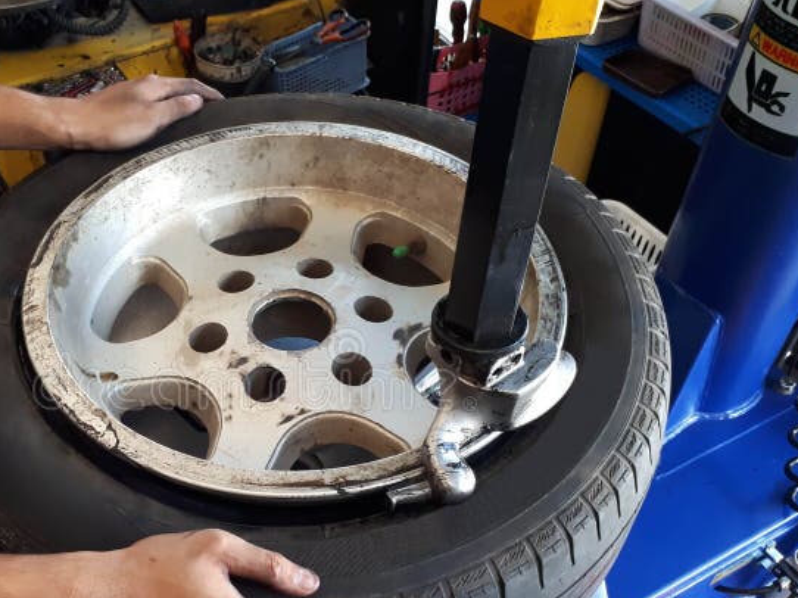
The silver wheel rim near (261,308) from the black rubber tire near (362,550), distance? [m] Answer in JSON. Answer: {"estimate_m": 0.33}
How long is the silver wheel rim near (261,308) physically? [m] Answer in JSON. Answer: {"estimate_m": 0.46}
Give the depth of the blue shelf near (589,58) relative to the camera. [m] Answer in JSON. Answer: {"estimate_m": 1.58}
Which is farther from the spot the photo was taken from, the black rubber tire near (362,550) or the silver wheel rim near (261,308)? Answer in JSON. Answer: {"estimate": "silver wheel rim"}
